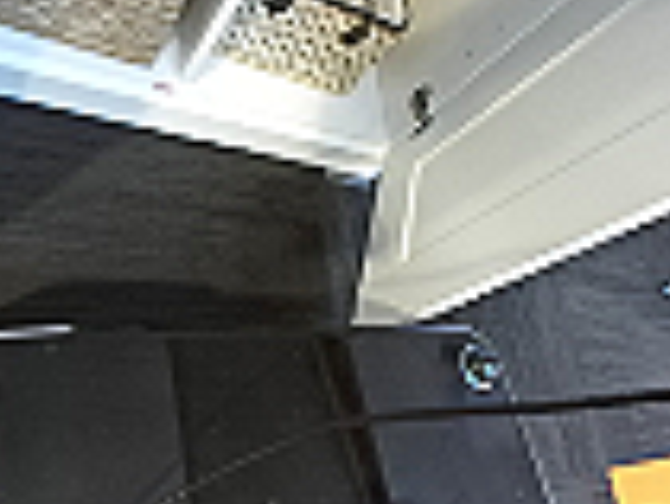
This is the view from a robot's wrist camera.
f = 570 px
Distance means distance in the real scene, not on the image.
Query: Can you estimate how far the spot at pixel 283,156 is from the spot at pixel 488,188? Roughly is fine.
Result: About 41 cm.
Query: distance between the white panelled door at 590,111 and the spot at pixel 443,373? Roughly is fine.
Result: About 34 cm.
Query: Which sits further from the lens, the spot at pixel 143,494 or the white panelled door at 590,111?
Result: The white panelled door at 590,111.
Query: Please tell me the depth of the spot at pixel 118,118 as seen from the camera. Roughly is fine.
Result: About 86 cm.
Query: depth from camera for the spot at pixel 283,156
Roughly is fine.
Result: About 103 cm.
Query: distance the spot at pixel 92,283 and the spot at pixel 143,494
Roughly is fine.
Result: About 39 cm.
Query: farther from camera: the spot at pixel 443,373 or the spot at pixel 118,200?
Result: The spot at pixel 118,200.
